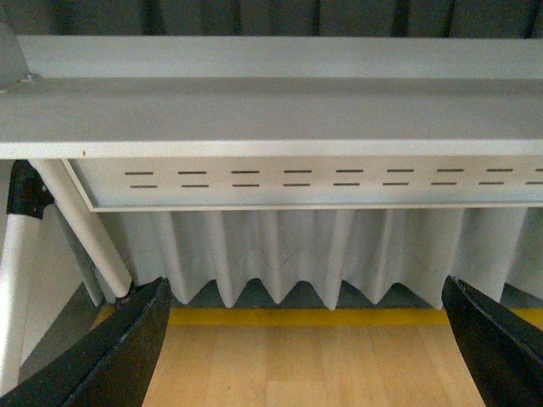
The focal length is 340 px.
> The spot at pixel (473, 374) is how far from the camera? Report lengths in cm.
8.6
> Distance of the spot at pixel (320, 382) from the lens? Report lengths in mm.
663
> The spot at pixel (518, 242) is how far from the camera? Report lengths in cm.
73.4
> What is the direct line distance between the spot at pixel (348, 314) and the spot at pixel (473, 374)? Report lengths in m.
0.751
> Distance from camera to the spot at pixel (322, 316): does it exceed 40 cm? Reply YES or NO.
YES
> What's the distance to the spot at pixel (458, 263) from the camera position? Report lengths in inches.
29.2
